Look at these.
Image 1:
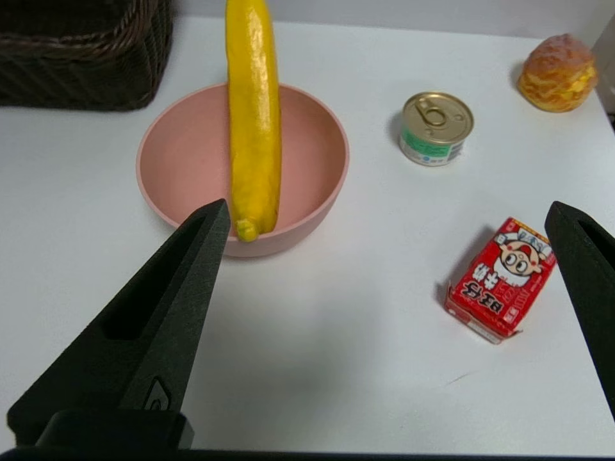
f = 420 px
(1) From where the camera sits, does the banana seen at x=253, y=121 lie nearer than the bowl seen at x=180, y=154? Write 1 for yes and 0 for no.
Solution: 1
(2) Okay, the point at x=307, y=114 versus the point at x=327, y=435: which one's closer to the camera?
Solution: point at x=327, y=435
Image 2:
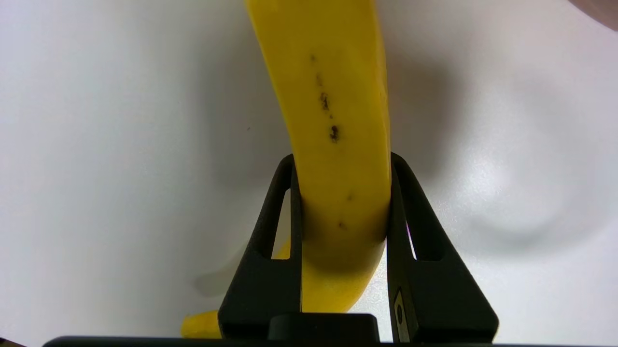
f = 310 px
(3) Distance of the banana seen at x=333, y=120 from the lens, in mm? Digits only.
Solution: 85
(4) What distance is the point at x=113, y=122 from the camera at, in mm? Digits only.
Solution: 126
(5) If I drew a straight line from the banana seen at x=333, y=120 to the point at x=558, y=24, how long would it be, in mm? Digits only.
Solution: 102
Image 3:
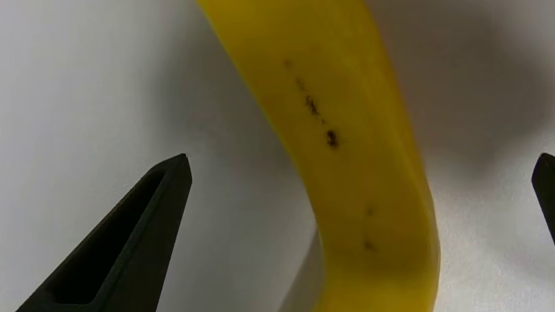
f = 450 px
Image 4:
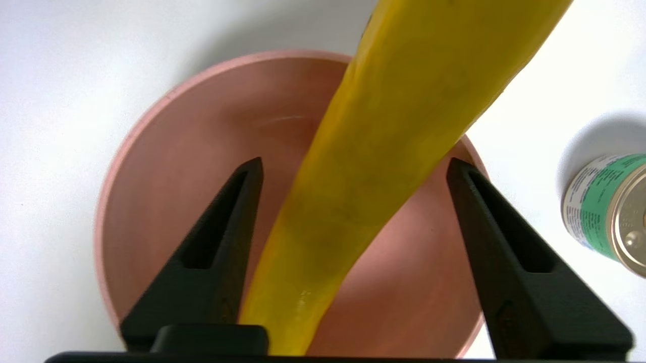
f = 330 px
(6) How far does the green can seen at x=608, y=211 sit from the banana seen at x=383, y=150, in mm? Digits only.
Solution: 149
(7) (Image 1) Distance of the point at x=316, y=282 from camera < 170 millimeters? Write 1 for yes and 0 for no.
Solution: 0
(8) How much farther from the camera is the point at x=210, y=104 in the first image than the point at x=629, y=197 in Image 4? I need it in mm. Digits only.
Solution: 200
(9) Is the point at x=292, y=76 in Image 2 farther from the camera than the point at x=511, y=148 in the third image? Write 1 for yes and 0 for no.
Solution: 0
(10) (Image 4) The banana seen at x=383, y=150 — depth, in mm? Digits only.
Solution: 96
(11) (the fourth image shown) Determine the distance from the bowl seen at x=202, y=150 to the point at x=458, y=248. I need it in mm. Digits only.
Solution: 129
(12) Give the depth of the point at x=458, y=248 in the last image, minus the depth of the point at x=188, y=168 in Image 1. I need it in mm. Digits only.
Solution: -218
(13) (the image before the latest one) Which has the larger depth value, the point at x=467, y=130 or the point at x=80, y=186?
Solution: point at x=80, y=186
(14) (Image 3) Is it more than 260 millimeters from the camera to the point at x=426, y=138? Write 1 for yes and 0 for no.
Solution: 0
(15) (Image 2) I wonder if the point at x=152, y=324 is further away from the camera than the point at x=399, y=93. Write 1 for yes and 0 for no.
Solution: 1
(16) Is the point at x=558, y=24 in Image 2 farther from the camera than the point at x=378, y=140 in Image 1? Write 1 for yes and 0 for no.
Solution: 0
